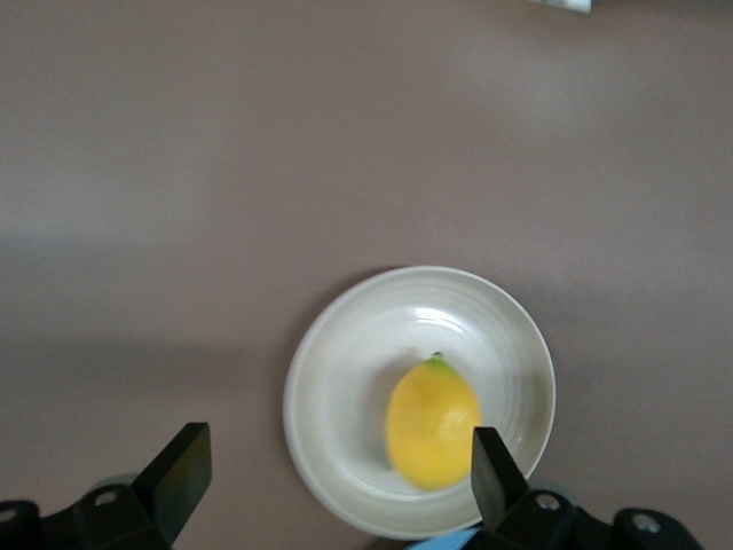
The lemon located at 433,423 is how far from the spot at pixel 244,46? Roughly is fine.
about 286mm
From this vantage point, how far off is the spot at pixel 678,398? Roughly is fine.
about 375mm
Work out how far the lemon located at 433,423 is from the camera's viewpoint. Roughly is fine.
about 278mm
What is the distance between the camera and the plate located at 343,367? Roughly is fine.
about 320mm
